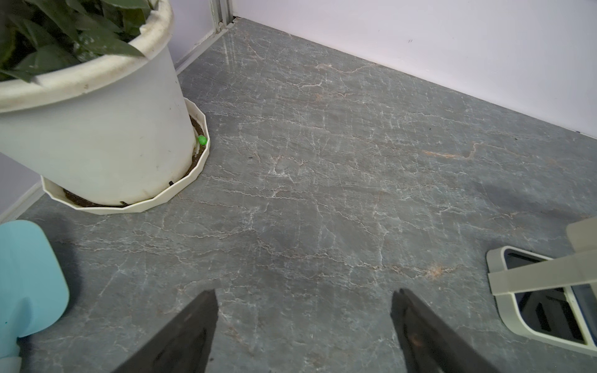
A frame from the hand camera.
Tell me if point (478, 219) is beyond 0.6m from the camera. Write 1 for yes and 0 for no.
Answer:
0
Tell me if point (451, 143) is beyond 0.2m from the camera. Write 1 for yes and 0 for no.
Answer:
1
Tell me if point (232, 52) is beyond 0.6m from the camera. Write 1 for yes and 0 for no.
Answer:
0
